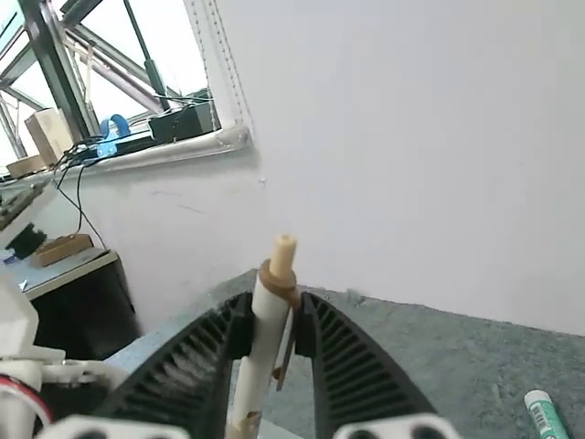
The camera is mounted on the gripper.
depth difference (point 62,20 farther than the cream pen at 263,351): 106.6 cm
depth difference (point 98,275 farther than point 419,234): 77.8 cm
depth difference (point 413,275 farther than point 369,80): 9.1 cm
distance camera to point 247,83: 61.5 cm
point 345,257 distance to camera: 65.3 cm
